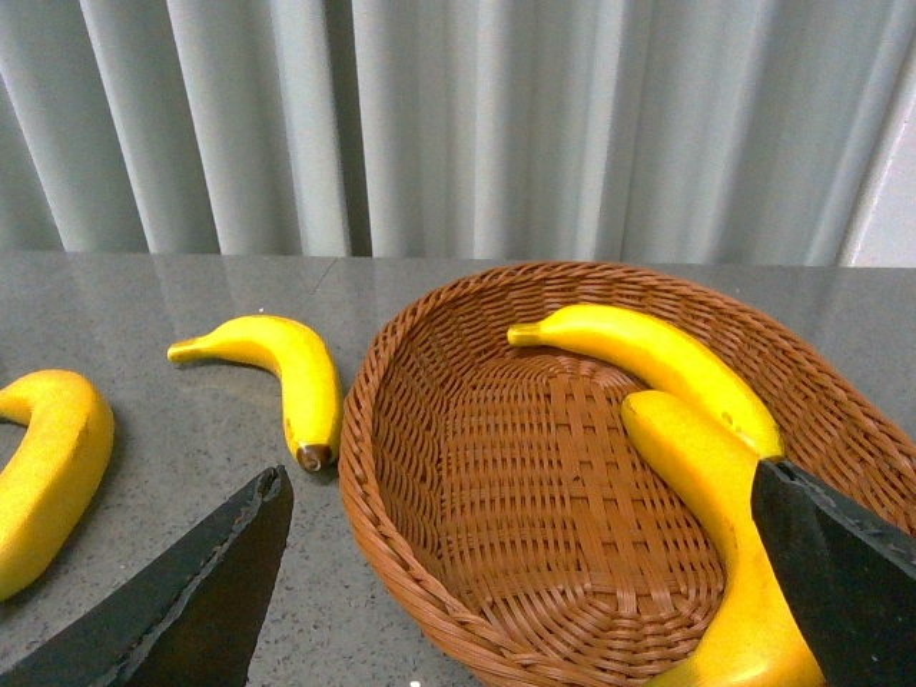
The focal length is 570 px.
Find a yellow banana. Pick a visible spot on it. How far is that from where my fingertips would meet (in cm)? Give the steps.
Where the fingertips would meet: pixel (504, 478), depth ≈ 10.0 cm
Yellow banana: pixel (637, 342), depth ≈ 38.0 cm
Forward = object depth − fingertip depth = 38.0 − 10.0 = 28.0 cm
Right of the fingertips ≈ 11.1 cm
Down from the fingertips ≈ -2.8 cm
Distance = √(forward² + right² + down²) = √(28.0² + 11.1² + (-2.8)²) = 30.2 cm
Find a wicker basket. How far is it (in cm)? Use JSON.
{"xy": [507, 514], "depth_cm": 28.9}
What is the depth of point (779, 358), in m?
0.34
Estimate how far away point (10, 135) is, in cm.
62.0
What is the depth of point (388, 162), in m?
0.60
